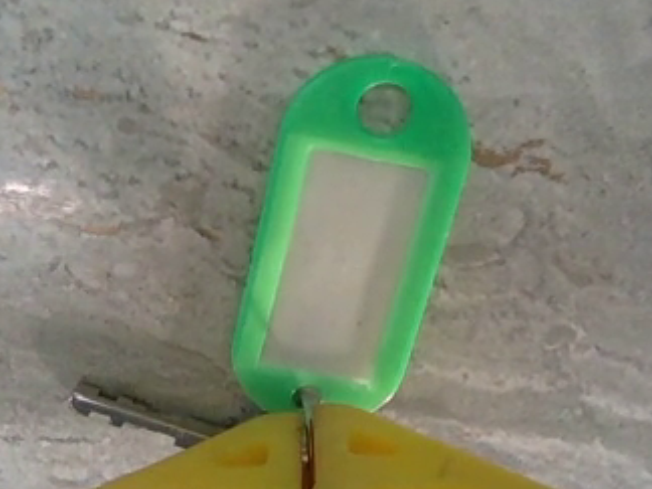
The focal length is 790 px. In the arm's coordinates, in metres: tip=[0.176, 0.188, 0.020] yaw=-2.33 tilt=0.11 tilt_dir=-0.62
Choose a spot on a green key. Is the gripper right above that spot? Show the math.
Green key: at (353, 234)
Going straight down, the gripper lands at: (309, 399)
Gap right in the image ≈ 0.005 m
Gap up in the image ≈ 0.024 m
Image right, in the arm's axes = (cos(yaw), sin(yaw)) = (cos(-2.33), sin(-2.33)) = (-0.688, -0.725)
Image up, in the arm's axes = (-sin(yaw), cos(yaw)) = (0.725, -0.688)
Move = gap right * image right + gap up * image up = 0.005 * (-0.688, -0.725) + 0.024 * (0.725, -0.688) = (0.014, -0.020) m
Target = tip + move = (0.176, 0.188) + (0.014, -0.020) = (0.190, 0.168) m
Distance to move = sqrt(0.014^2 + (-0.020)^2) = 0.024 m
Lined up (within 0.02 m)? 0.024 >= 0.02, so no
